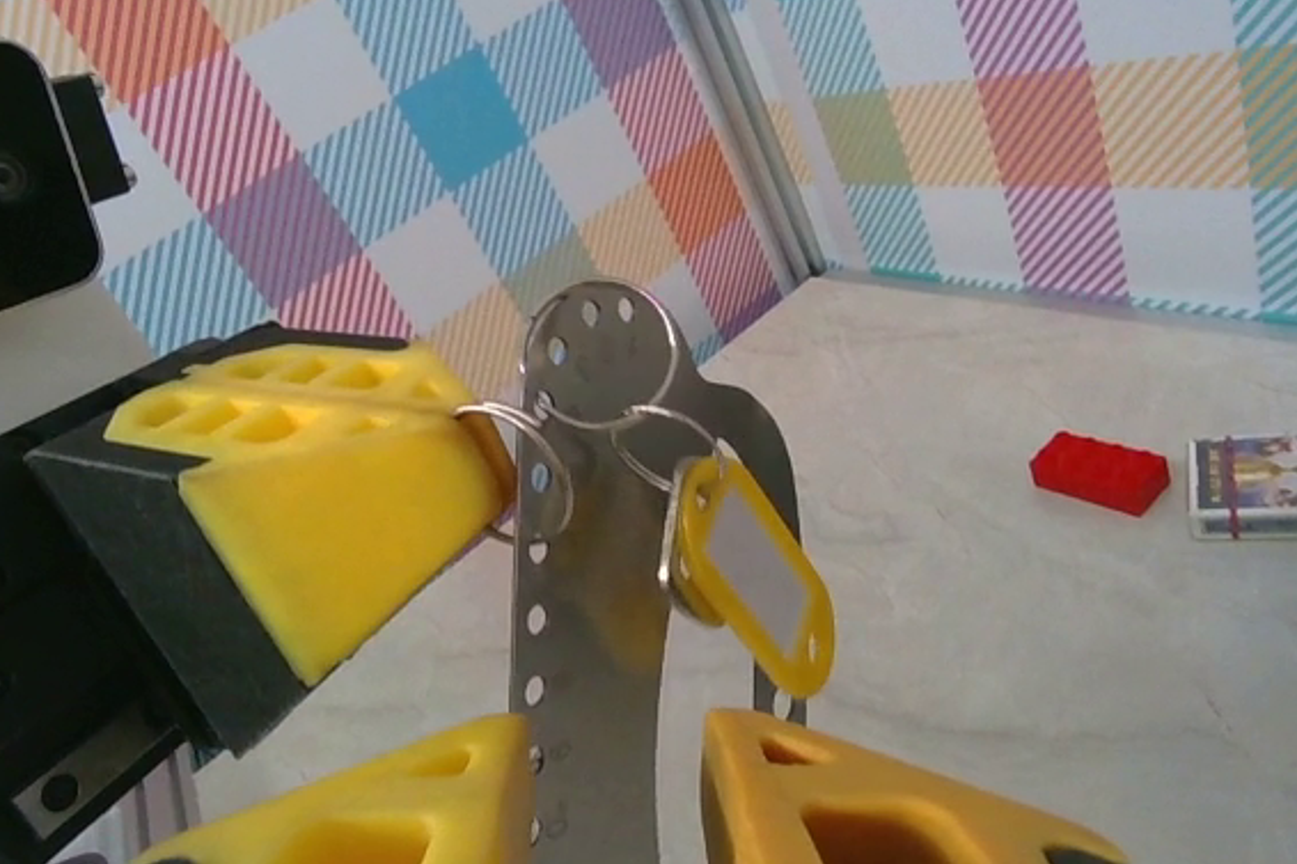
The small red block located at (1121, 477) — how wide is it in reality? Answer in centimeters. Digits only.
3.4
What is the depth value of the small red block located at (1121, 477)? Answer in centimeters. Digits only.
49.3
